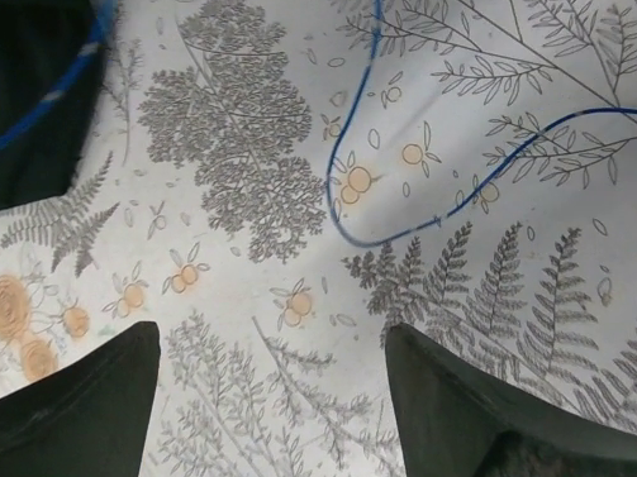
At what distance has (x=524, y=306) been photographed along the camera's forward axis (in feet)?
0.697

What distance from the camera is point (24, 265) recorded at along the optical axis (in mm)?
309

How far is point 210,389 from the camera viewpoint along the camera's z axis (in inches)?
10.25

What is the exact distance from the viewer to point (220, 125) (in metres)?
0.263

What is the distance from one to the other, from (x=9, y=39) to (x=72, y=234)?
0.105 meters

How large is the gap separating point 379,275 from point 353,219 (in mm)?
26

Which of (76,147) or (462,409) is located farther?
(76,147)

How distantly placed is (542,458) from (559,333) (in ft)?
0.515

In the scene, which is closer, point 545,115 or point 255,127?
point 545,115

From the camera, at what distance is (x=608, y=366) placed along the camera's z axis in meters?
0.202

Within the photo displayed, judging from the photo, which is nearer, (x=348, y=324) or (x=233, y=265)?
(x=348, y=324)

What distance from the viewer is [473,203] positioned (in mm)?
221

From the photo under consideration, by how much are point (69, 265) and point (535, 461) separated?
0.284 m

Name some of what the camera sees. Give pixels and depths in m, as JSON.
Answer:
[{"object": "worktop", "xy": [239, 275], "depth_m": 0.257}]

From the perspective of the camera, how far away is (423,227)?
0.747ft

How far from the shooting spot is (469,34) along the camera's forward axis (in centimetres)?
22.4

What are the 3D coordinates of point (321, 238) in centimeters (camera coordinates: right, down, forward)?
(0.1, 0.0, 24.3)

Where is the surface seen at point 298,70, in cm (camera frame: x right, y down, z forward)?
(-1.0, -7.5, 25.0)
